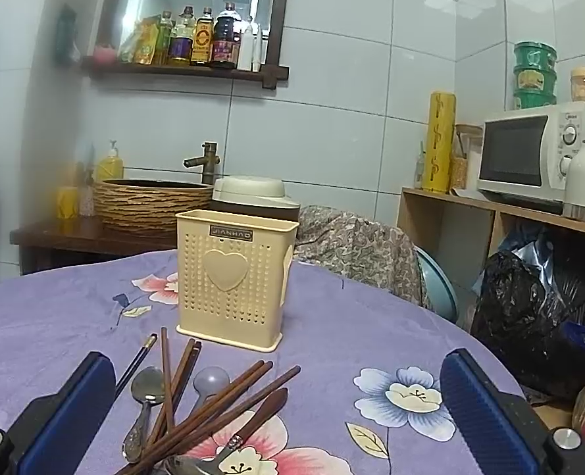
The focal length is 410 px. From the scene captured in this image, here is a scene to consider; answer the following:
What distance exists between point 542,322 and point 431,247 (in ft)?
2.990

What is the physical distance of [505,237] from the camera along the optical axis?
92.6 cm

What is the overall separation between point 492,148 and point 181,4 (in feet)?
4.022

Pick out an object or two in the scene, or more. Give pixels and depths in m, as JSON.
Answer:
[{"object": "grey plastic spoon", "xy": [210, 381], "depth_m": 0.376}, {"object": "microwave", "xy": [534, 156], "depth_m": 0.895}]

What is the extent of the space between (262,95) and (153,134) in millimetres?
428

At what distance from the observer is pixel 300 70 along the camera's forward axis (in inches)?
56.25

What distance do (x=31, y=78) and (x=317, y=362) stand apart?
112.3cm

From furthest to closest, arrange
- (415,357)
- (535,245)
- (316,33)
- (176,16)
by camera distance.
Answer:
(316,33) > (176,16) > (535,245) > (415,357)

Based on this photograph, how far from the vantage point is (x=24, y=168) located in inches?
39.57

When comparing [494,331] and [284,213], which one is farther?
[284,213]

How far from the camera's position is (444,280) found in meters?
1.245

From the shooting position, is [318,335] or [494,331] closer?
[318,335]

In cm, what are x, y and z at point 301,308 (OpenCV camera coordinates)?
(1.4, 11.3, 63.4)

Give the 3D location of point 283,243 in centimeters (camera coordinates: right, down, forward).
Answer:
(-1.0, 0.7, 45.4)

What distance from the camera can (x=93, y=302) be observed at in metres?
0.545

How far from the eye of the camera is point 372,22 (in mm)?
1425

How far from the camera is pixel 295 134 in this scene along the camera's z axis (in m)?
1.471

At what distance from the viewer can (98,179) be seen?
1.329m
